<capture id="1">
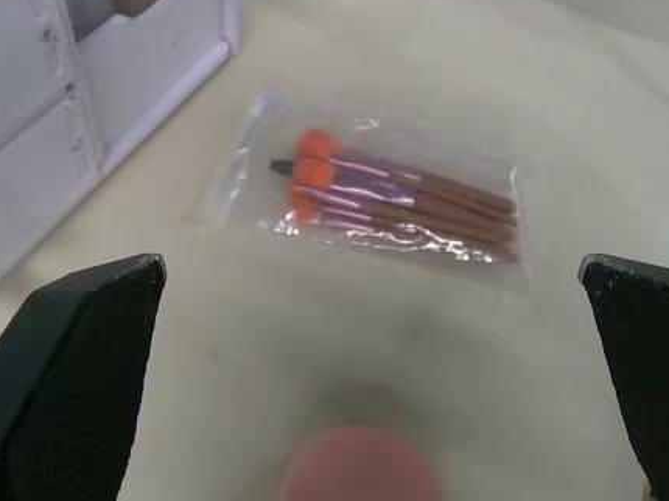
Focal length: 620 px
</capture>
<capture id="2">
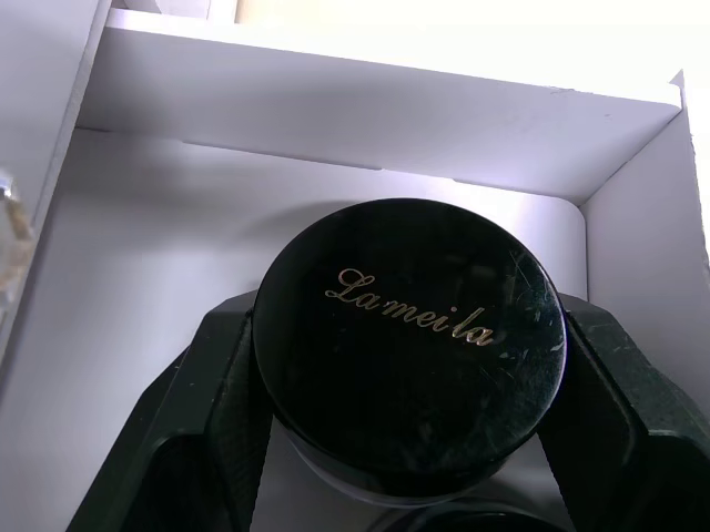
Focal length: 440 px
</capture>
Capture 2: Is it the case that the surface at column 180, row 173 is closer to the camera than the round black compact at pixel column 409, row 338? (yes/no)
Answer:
No
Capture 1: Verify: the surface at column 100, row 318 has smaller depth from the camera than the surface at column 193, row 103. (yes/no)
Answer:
Yes
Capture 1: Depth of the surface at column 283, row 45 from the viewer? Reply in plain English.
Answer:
I'd estimate 354mm.
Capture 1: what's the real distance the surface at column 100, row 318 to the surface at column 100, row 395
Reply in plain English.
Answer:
approx 9mm
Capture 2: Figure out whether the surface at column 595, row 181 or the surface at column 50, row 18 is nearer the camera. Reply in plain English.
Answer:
The nearer one is the surface at column 50, row 18.
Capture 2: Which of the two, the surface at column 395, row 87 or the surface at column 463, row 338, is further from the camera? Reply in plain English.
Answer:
Farther: the surface at column 395, row 87
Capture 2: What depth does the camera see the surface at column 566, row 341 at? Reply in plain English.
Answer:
Close to 67mm.
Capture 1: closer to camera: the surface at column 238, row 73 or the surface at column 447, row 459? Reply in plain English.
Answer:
It's the surface at column 447, row 459.
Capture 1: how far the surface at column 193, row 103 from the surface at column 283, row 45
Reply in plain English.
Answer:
They're about 71mm apart.
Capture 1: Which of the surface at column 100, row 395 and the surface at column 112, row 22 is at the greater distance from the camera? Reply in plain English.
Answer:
the surface at column 112, row 22
